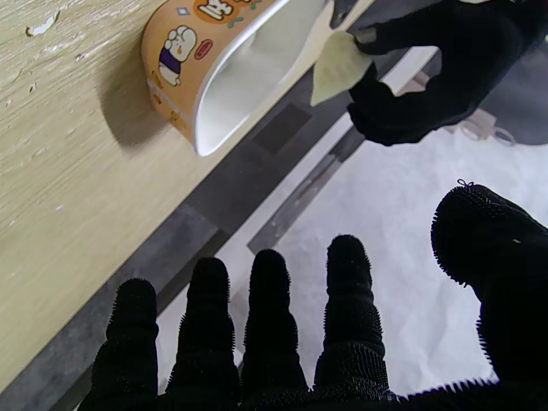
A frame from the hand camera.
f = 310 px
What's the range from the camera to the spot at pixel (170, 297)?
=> About 45.6cm.
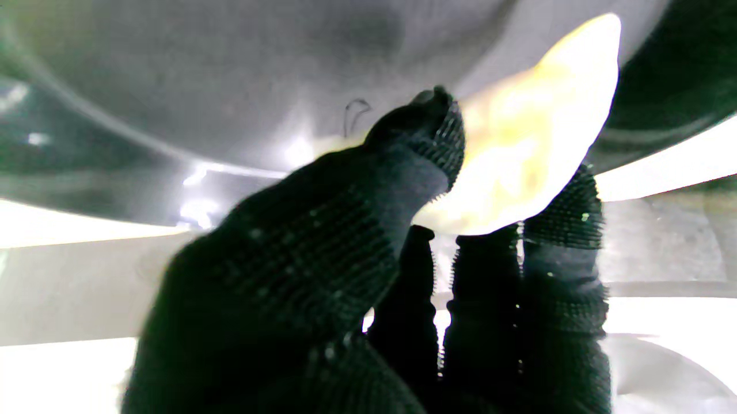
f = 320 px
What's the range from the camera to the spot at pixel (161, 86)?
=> About 10.1cm.
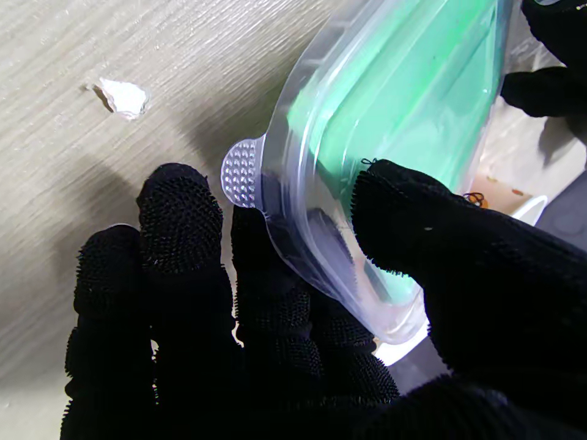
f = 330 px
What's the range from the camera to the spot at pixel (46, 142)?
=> About 8.8cm.
